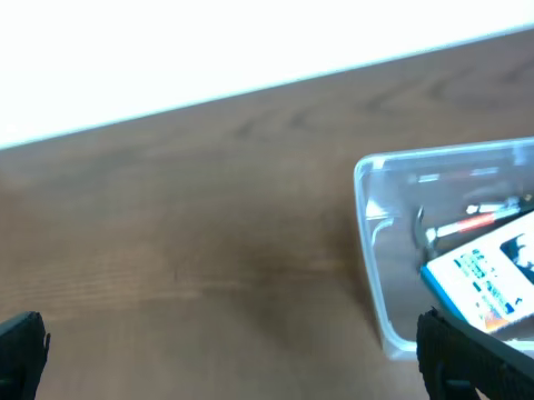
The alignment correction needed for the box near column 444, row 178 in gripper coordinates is 21.3 cm to the right and 7.2 cm down.
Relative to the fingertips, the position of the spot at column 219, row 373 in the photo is lower.
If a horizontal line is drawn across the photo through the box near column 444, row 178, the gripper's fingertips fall below it.
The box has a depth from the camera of 37.4 cm.
